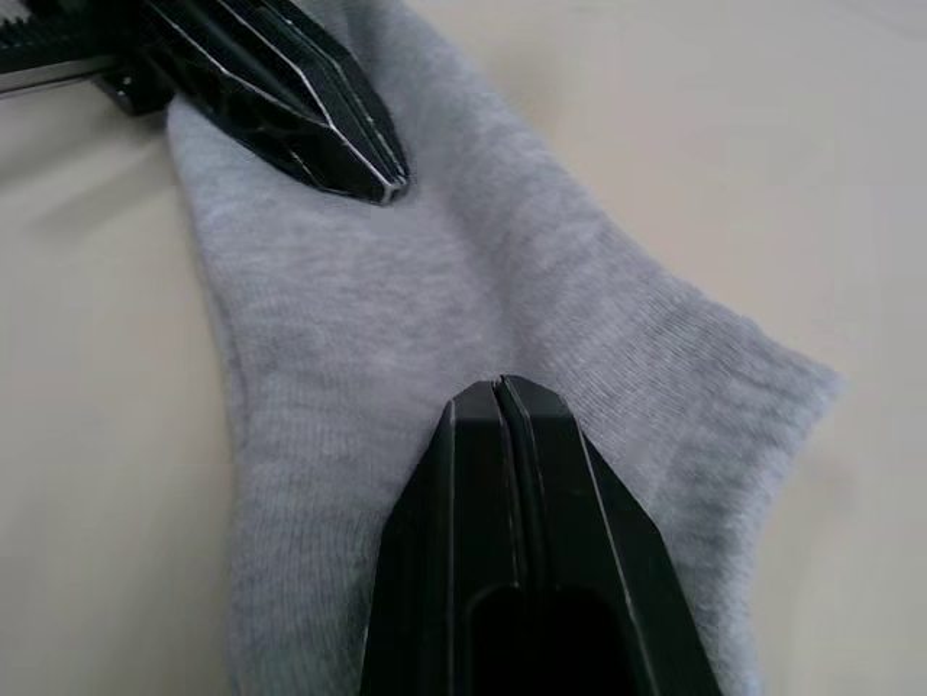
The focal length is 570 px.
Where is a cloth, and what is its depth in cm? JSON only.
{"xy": [362, 312], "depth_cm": 10.3}
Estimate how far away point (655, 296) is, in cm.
9.3
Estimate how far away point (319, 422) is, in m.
0.085
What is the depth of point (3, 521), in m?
0.090
